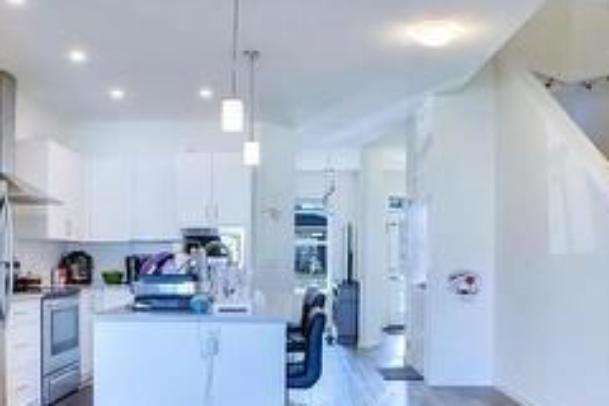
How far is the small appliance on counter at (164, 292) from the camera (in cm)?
342.4
